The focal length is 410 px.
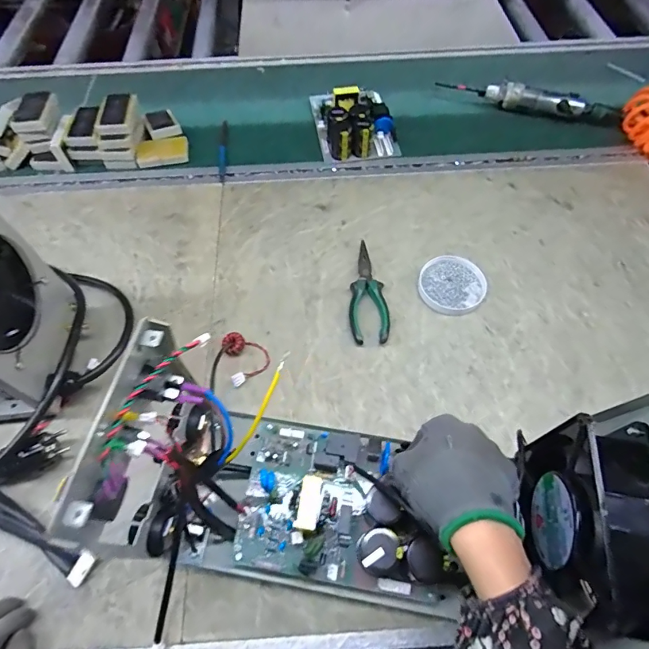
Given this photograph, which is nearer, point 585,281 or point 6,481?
point 6,481

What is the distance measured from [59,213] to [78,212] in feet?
0.09

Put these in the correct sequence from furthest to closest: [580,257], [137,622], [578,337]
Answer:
[580,257] → [578,337] → [137,622]

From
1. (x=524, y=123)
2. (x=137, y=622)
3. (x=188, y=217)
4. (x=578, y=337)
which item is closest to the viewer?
(x=137, y=622)

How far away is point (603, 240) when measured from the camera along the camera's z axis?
594mm

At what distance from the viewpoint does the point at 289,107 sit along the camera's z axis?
0.79 meters

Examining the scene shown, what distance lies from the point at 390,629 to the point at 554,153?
722mm

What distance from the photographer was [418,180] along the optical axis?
0.67 metres

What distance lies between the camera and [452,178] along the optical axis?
668 mm

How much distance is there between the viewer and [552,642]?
231 mm

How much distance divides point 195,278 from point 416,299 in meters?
0.31

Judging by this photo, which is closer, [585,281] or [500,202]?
[585,281]

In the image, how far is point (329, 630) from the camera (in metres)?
0.38

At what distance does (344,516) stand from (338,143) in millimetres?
552

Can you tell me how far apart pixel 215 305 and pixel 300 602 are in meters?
0.36

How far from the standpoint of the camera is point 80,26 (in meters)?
1.00

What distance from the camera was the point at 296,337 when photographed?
21.04 inches

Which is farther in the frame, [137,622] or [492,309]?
[492,309]

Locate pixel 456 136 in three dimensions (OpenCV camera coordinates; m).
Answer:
(0.230, -0.329, 0.721)

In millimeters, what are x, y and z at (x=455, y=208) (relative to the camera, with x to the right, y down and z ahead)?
(201, -178, 633)

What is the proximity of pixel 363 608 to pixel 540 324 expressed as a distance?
15.32 inches

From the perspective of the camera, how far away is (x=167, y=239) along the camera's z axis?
0.62 m

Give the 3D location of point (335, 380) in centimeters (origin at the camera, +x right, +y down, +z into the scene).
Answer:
(1.3, 6.8, 50.4)
